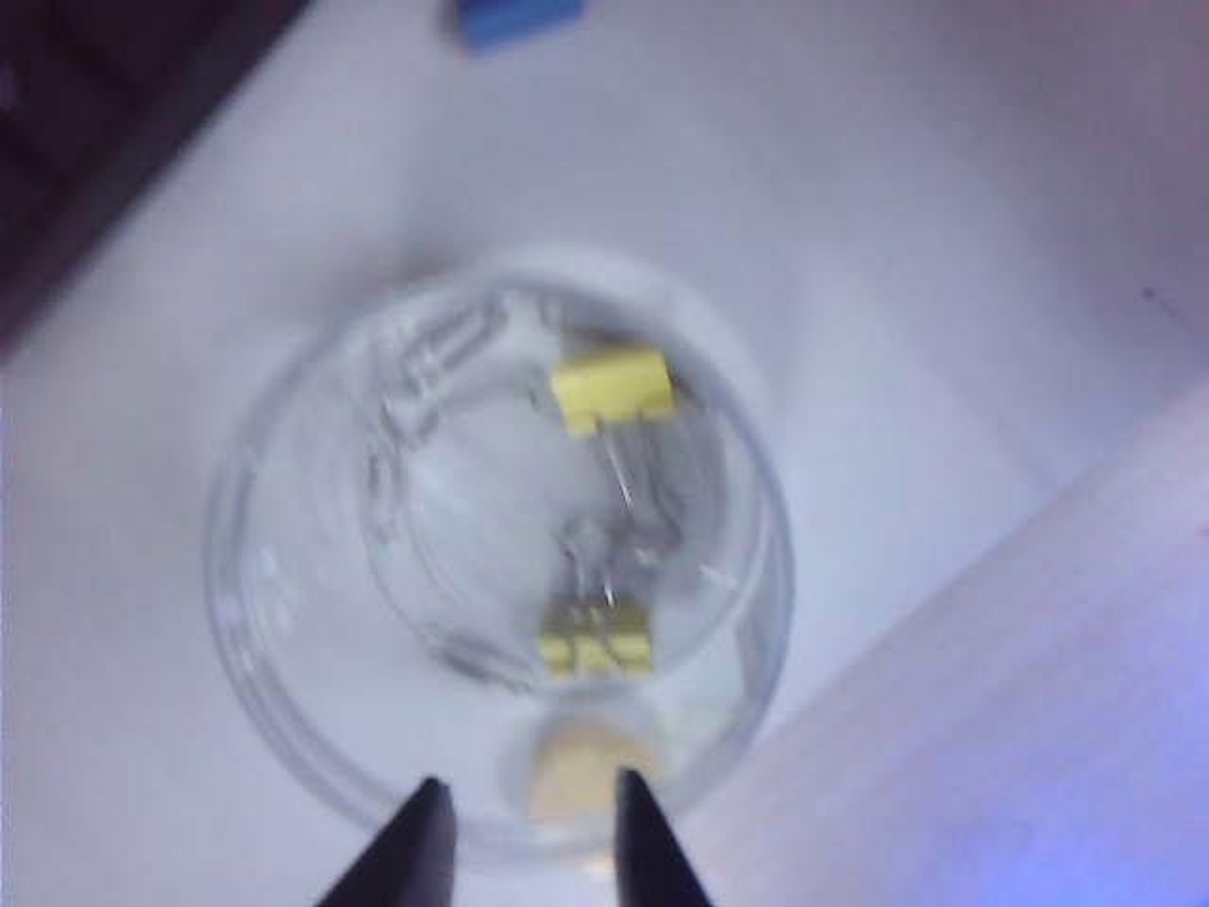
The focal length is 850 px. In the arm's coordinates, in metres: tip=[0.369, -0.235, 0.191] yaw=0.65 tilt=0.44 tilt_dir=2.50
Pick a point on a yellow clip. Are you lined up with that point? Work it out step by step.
Yellow clip: at (618, 382)
Spot straight below the gripper: (641, 577)
Error right in the image ≈ -0.005 m
Error up in the image ≈ 0.046 m
Image right, in the arm's axes = (cos(yaw), sin(yaw)) = (cos(0.65), sin(0.65)) = (0.796, 0.605)
Image up, in the arm's axes = (-sin(yaw), cos(yaw)) = (-0.605, 0.796)
Move = error right · image right + error up · image up = -0.005 · (0.796, 0.605) + 0.046 · (-0.605, 0.796) = (-0.032, 0.034) m
Goal = tip + move = (0.369, -0.235) + (-0.032, 0.034) = (0.337, -0.201) m
Length of the move = √((-0.032)² + 0.034²) = 0.047 m
Lined up (within 0.02 m)? 0.047 ≥ 0.02, so no
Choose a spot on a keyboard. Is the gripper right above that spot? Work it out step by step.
Keyboard: at (106, 80)
Spot straight below the gripper: (641, 577)
Error right in the image ≈ -0.107 m
Error up in the image ≈ 0.105 m
Image right, in the arm's axes = (cos(yaw), sin(yaw)) = (cos(0.65), sin(0.65)) = (0.796, 0.605)
Image up, in the arm's axes = (-sin(yaw), cos(yaw)) = (-0.605, 0.796)
Move = error right · image right + error up · image up = -0.107 · (0.796, 0.605) + 0.105 · (-0.605, 0.796) = (-0.149, 0.019) m
Goal = tip + move = (0.369, -0.235) + (-0.149, 0.019) = (0.220, -0.216) m
Length of the move = √((-0.149)² + 0.019²) = 0.150 m
Lined up (within 0.02 m)? 0.150 ≥ 0.02, so no
